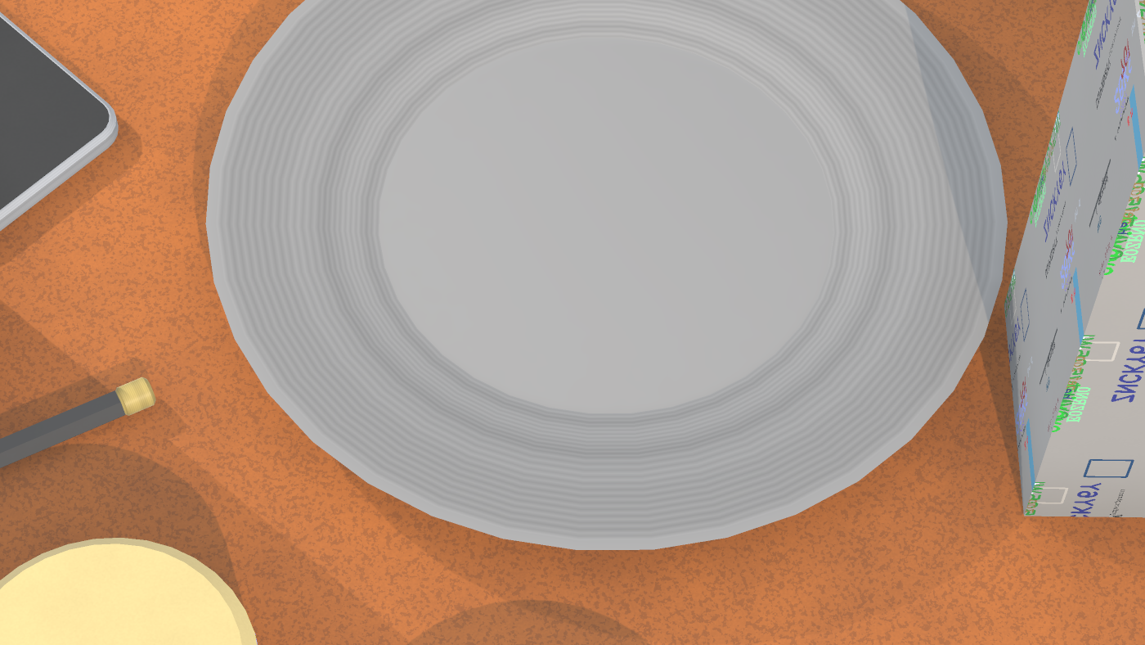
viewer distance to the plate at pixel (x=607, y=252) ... 83.1 cm
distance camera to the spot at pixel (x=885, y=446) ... 78.1 cm
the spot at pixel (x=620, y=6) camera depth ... 87.8 cm
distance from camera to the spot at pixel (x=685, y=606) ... 77.1 cm
